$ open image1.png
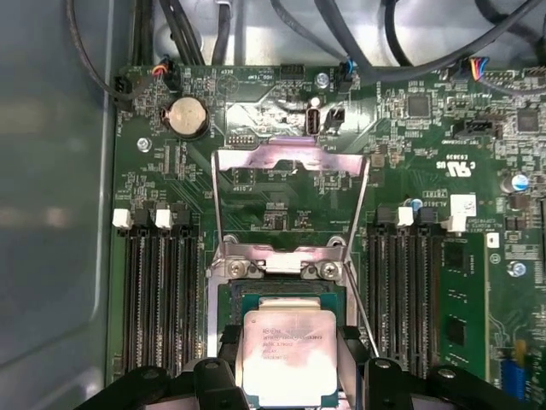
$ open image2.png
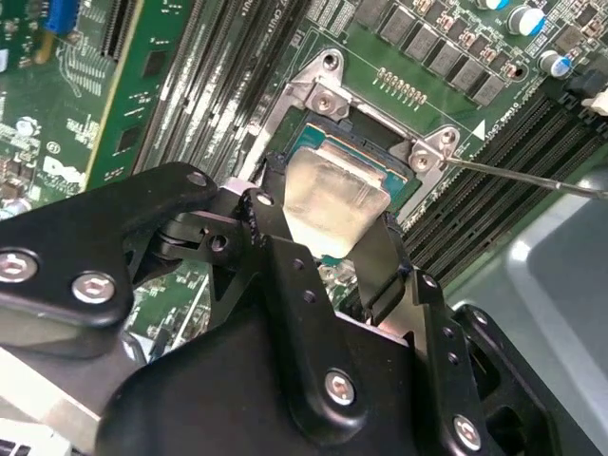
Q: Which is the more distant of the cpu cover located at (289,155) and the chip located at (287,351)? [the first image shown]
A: chip
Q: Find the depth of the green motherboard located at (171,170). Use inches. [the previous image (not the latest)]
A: 7.0
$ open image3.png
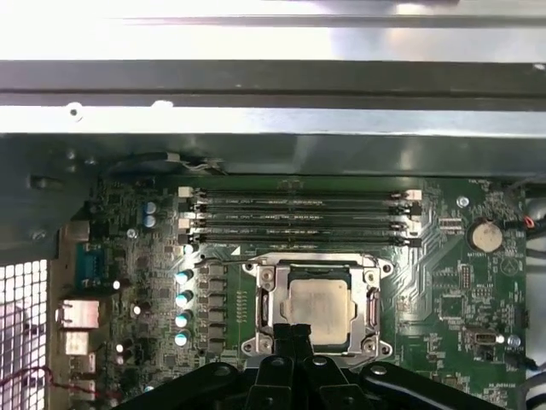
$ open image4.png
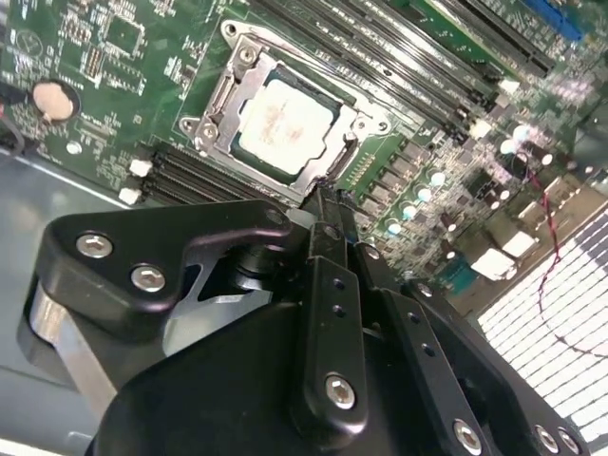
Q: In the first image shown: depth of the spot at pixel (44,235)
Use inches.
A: 5.1
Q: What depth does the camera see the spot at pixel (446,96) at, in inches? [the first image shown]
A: 7.1
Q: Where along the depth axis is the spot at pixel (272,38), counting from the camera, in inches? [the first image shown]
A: 7.8
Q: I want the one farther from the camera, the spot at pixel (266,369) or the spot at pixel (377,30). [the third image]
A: spot at pixel (377,30)
